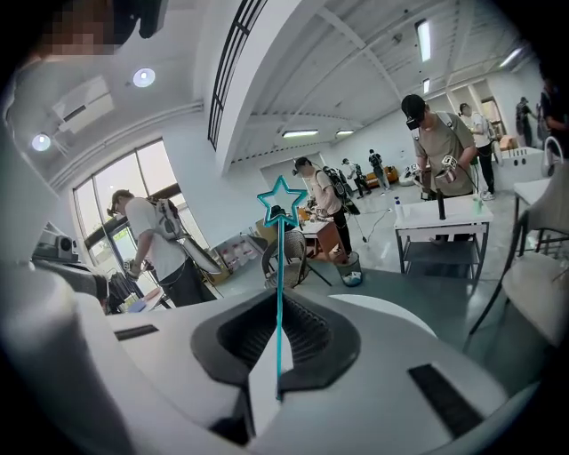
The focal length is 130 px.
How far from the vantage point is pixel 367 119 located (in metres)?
3.836

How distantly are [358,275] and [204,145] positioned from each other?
4853mm

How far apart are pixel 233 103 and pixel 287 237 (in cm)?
212.2

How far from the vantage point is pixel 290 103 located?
2101 mm

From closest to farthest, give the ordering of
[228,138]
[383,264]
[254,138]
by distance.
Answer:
[383,264] < [228,138] < [254,138]

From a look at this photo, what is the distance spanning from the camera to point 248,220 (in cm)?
400.2

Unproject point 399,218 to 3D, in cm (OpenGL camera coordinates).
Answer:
(86.7, 4.2, -80.8)

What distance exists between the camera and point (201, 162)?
3.404 meters

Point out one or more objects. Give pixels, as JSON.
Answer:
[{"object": "star stick", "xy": [279, 267]}]

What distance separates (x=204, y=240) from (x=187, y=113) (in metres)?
4.214

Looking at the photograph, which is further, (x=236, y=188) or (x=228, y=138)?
(x=236, y=188)

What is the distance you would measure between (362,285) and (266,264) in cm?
96.2

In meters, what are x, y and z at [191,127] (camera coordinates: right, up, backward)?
(-2.886, 3.051, -3.197)

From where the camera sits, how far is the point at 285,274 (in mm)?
1224

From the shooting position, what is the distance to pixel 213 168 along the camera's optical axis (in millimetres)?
3576

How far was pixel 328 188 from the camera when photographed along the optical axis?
1.699m

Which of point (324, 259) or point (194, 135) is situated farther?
point (194, 135)

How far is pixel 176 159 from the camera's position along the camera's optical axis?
3.069 metres
